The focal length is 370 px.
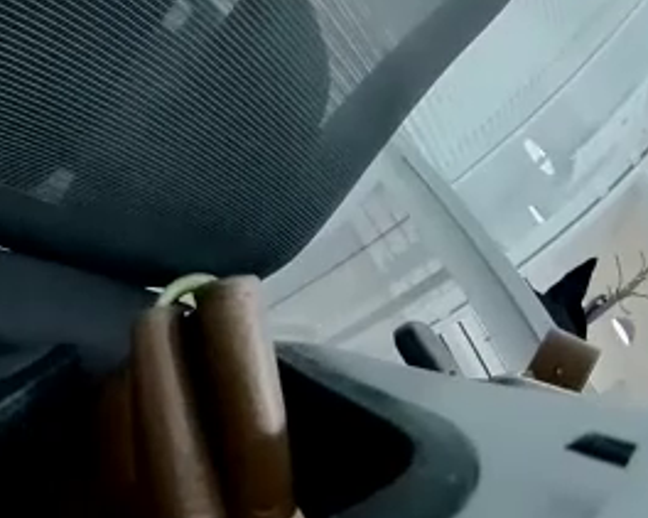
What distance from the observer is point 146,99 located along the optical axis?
0.185 meters

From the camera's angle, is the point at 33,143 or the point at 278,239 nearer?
the point at 33,143

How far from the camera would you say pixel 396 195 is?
623mm

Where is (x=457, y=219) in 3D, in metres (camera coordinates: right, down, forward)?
(0.192, -0.051, 0.560)

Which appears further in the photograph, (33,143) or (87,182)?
(87,182)

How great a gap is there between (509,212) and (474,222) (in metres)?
1.058

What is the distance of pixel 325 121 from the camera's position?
0.972 ft

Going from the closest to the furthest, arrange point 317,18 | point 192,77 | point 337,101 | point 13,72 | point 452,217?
point 13,72, point 192,77, point 317,18, point 337,101, point 452,217

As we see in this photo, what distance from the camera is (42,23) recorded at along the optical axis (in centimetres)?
12.0

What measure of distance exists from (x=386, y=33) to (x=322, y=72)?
0.081 metres

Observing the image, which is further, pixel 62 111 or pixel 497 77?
pixel 497 77

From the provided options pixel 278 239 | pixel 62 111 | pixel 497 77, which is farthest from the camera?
pixel 497 77

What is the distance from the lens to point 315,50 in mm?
248

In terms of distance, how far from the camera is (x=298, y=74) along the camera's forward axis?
0.249 meters

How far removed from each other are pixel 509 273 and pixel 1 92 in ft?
1.873

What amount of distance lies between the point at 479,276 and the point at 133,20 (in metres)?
0.516

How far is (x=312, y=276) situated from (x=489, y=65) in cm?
70.0

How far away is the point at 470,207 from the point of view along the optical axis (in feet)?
3.958

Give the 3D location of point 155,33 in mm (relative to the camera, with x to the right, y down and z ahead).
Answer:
(-85, -123, 162)

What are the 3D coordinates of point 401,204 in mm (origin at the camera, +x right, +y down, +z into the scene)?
(124, -83, 619)

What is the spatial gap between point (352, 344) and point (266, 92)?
157.5 cm

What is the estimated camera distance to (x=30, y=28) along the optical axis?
0.118m

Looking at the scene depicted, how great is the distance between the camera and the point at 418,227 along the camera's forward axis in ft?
1.968
